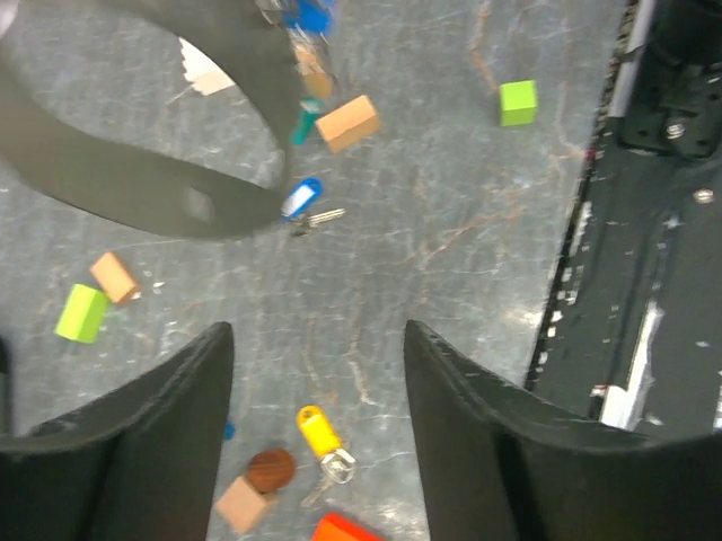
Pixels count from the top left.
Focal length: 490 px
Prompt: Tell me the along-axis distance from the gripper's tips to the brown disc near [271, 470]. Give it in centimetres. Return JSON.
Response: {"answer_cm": 3.6}

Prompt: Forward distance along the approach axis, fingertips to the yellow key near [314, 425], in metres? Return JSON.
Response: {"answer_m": 0.071}

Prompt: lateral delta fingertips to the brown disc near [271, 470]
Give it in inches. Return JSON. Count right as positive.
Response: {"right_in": -1.4}

